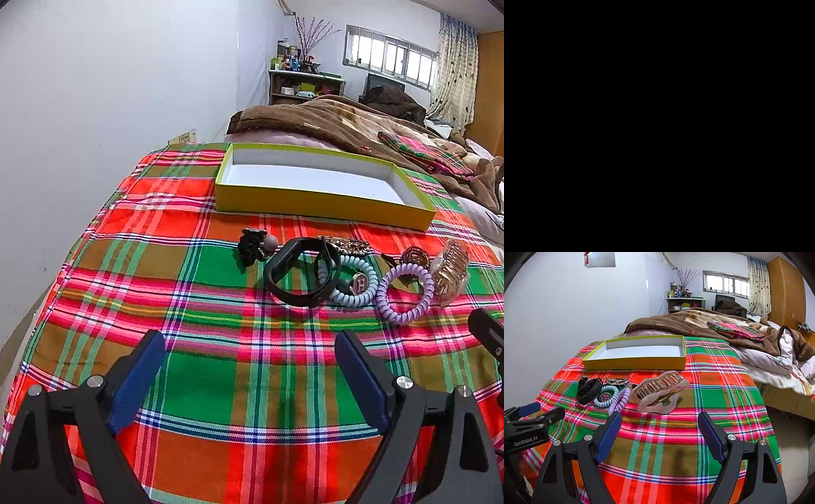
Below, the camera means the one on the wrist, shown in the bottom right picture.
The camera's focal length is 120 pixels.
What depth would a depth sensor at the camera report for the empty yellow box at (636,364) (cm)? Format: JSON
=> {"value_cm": 27.0}
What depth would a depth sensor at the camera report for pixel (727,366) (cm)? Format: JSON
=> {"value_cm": 26.4}
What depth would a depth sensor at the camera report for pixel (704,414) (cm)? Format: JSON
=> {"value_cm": 10.3}
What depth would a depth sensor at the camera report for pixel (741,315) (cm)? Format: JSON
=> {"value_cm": 161.0}
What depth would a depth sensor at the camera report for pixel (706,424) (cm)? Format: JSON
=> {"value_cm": 9.3}
